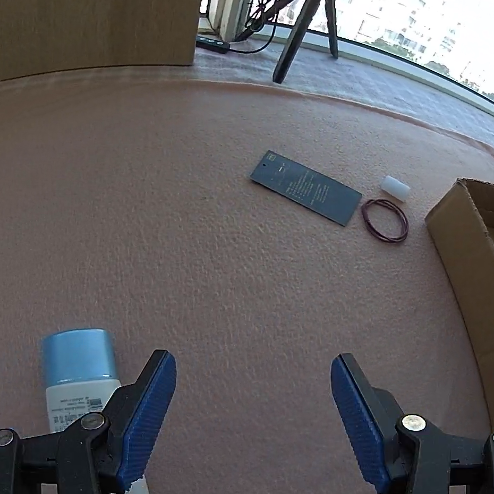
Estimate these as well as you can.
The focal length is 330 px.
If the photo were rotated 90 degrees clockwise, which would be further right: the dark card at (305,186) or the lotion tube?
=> the dark card
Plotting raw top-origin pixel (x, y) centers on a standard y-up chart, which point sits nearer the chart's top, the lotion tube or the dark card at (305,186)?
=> the lotion tube
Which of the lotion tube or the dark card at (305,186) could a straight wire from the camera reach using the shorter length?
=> the lotion tube
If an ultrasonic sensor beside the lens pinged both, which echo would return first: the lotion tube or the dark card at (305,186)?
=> the lotion tube
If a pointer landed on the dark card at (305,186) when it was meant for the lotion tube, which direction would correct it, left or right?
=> left
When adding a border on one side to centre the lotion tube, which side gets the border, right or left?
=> left
